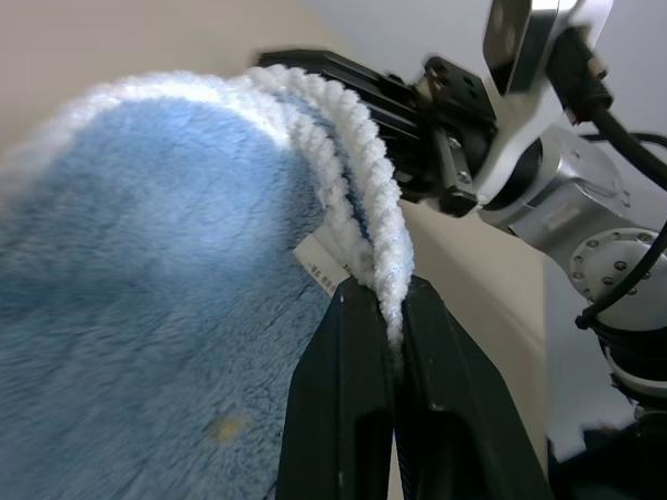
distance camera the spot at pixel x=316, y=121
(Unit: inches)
4

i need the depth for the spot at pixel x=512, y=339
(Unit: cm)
37

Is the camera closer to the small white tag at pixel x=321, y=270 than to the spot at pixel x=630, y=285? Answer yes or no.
Yes

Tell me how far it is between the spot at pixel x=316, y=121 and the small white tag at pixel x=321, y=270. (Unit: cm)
4

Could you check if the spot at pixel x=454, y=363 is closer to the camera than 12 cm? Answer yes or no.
Yes

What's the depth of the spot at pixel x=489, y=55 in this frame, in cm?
16

